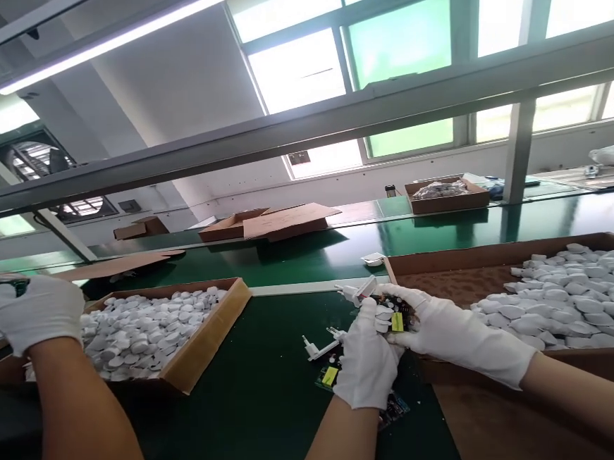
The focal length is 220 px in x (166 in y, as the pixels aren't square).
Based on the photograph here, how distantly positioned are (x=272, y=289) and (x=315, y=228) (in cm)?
40.2

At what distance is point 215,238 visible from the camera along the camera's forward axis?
3.637 feet

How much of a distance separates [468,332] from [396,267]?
244 mm

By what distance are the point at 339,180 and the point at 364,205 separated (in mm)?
1290

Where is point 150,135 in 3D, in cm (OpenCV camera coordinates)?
(-133.3, -107.5, 198.2)

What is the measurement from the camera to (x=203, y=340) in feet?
1.227

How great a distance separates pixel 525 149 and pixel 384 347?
0.844 meters

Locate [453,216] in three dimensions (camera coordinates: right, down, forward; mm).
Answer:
(558, -69, 798)

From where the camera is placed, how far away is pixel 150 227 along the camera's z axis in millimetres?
2821

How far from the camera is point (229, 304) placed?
1.487ft

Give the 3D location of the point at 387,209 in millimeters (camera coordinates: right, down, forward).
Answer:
(382, -130, 1017)

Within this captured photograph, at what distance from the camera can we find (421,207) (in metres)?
0.819

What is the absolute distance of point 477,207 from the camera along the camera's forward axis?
2.428ft

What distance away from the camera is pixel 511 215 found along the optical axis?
0.745 meters

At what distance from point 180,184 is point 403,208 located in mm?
2226

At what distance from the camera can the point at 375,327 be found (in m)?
0.233

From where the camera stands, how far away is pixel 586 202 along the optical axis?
6.568 ft
